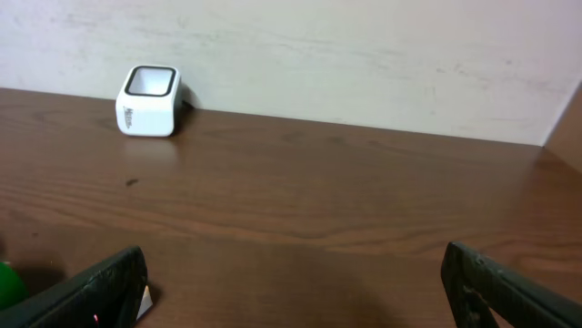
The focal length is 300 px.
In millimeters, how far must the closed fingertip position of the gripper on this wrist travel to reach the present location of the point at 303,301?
190

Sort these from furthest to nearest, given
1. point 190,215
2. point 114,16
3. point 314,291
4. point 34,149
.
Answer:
point 114,16
point 34,149
point 190,215
point 314,291

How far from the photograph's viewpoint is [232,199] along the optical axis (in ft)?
1.218

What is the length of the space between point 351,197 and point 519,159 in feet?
1.294

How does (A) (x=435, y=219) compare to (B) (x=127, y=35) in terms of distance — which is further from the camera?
(B) (x=127, y=35)

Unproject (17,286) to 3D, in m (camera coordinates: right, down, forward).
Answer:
(-0.197, 0.090, 0.214)

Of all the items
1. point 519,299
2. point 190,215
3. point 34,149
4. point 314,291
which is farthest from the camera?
point 34,149

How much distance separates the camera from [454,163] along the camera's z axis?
51.9 centimetres

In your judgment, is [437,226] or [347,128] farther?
[347,128]

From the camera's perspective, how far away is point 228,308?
25.0 cm

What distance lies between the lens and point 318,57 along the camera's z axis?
0.547m

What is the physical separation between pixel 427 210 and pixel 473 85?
317mm

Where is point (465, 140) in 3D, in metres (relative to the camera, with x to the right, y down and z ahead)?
(0.366, -0.046, 0.607)

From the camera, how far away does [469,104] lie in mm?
582

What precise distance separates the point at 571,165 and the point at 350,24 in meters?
0.506

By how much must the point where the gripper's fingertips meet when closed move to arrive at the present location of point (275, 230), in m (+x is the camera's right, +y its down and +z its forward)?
(-0.015, 0.041, 0.240)

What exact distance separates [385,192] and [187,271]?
279mm

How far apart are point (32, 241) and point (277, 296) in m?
0.246

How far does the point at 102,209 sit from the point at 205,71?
33.1cm

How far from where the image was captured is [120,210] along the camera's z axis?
335 mm

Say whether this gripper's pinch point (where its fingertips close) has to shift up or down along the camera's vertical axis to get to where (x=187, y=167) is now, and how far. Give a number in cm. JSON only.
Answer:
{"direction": "up", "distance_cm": 2.9}

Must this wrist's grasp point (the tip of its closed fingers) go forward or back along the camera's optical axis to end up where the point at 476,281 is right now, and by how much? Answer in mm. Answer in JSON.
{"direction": "back", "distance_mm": 18}

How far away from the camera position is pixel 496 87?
56.2cm

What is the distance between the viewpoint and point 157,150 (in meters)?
0.452

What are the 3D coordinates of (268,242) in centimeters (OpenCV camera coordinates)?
(-2.1, 8.6, 31.8)

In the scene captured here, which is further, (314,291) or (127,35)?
(127,35)

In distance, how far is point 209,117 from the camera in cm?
57.5
